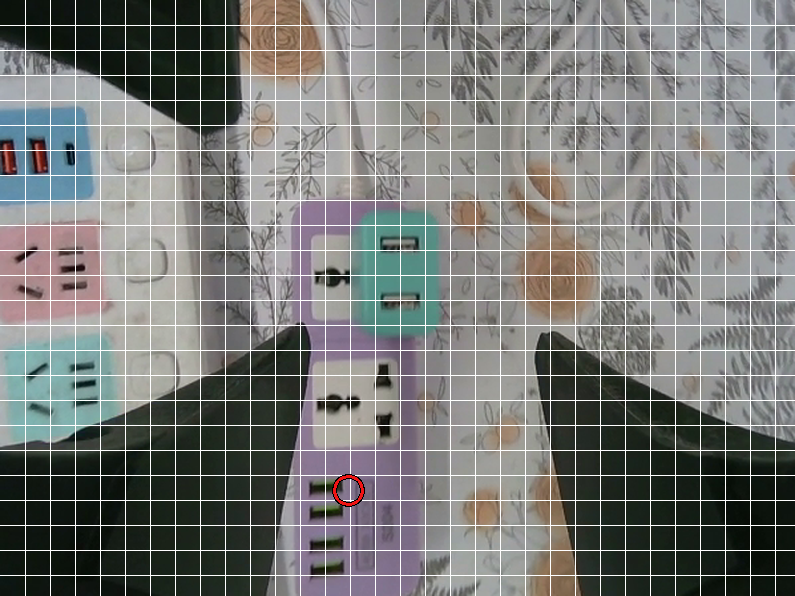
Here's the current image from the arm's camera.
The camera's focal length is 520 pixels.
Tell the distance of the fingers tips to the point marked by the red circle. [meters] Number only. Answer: 0.089
